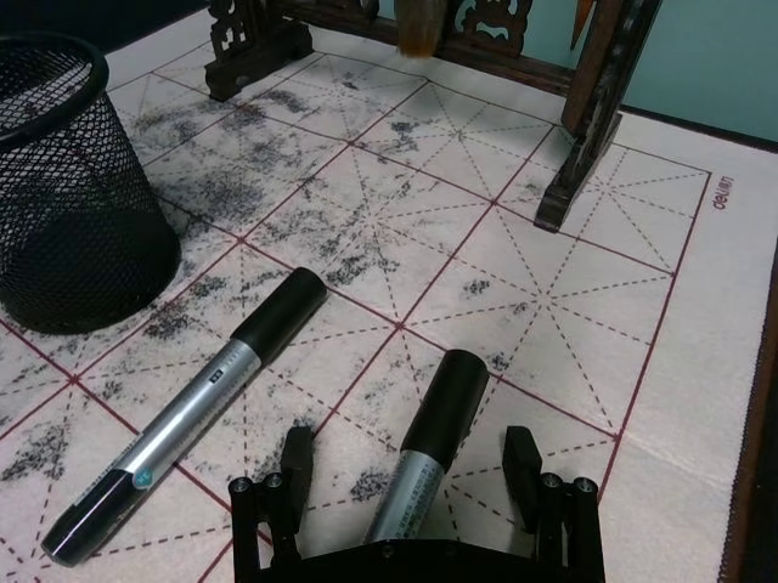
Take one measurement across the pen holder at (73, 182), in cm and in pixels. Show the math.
Physical size ≈ 12.0 cm
Opposite edges: (90, 45), (90, 330)
Apparent size = 330 − 45 = 285 px
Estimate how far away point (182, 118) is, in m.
0.334
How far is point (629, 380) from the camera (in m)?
0.201
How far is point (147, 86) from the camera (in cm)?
36.1
